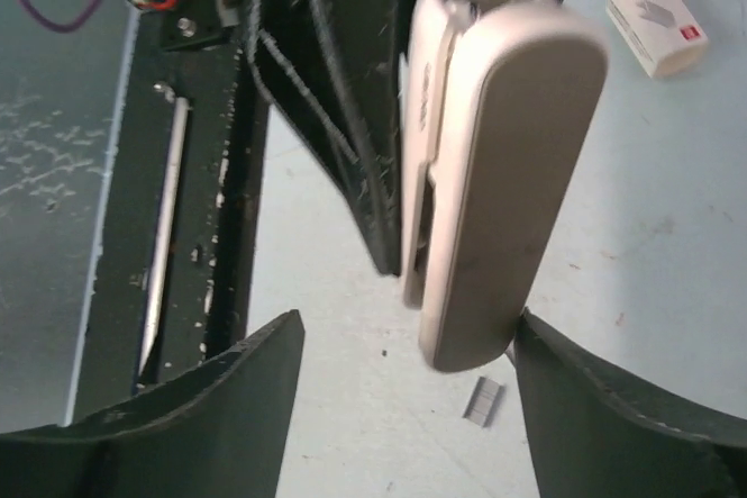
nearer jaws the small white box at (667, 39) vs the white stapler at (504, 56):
the white stapler
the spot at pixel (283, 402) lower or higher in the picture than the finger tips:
lower
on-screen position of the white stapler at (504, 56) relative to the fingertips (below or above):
above
